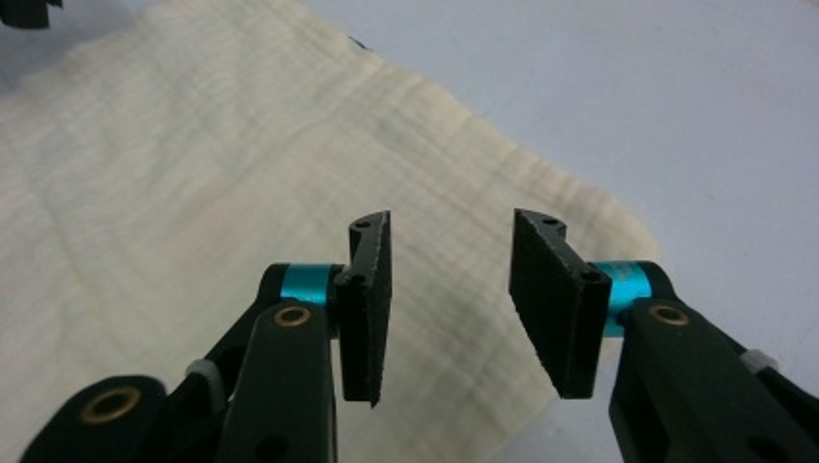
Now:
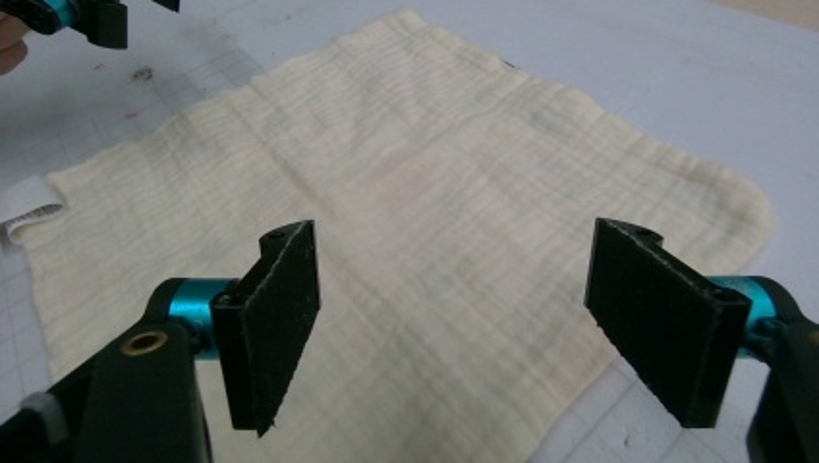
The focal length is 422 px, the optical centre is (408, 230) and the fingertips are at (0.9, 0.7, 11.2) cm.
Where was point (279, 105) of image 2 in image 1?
[60, 119]
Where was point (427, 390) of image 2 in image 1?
out of view
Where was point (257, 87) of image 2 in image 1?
[32, 92]
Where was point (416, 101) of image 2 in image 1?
[235, 108]
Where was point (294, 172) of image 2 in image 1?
[63, 232]
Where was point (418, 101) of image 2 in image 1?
[237, 108]
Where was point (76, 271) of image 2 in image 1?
out of view
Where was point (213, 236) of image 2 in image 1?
out of view
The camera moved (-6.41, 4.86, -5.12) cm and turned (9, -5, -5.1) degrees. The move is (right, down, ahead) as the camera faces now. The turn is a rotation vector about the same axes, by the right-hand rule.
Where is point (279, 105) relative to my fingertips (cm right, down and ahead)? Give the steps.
Same point in image 1: (60, 119)
Lens distortion: small
Corrected for the turn = (60, 119) rotated by (-9, 5, 5.1) degrees = (135, 166)
Parallax in x = 135 - 279 = -144 px
Pixels from centre = 135 - 408 = -273 px
Depth = (focal length * move right - pixels from centre * move ahead) / parallax = (422 * (-6.41) - (-273) * (-5.12)) / (-144) = (-2705.02 - 1397.76) / (-144) = -4102.78 / (-144) = 28.5 cm
Right of the camera ≈ -8.8 cm
Down from the camera ≈ -8.6 cm
Offset = (right, down, depth) - fingertips = (-8.8, -8.6, 28.5) - (0.9, 0.7, 11.2) = (-9.7, -9.3, 17.3) cm
Would the fingertips close on that exact spot? no
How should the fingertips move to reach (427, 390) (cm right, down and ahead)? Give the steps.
Same point in image 1: out of view, so can't triangulate
Depth by eye ≈ 15.7 cm
Right of the camera = (x - centre x) * depth / focal length = (427 - 408) * 15.7 / 422 = 0.7 cm
Down from the camera = (y - centre y) * depth / focal length = (390 - 230) * 15.7 / 422 = 6.0 cm
Offset = (right, down, depth) - fingertips = (0.7, 6.0, 15.7) - (0.9, 0.7, 11.2) = (-0.2, 5.3, 4.5) cm
Would the fingertips close on that exact spot? no
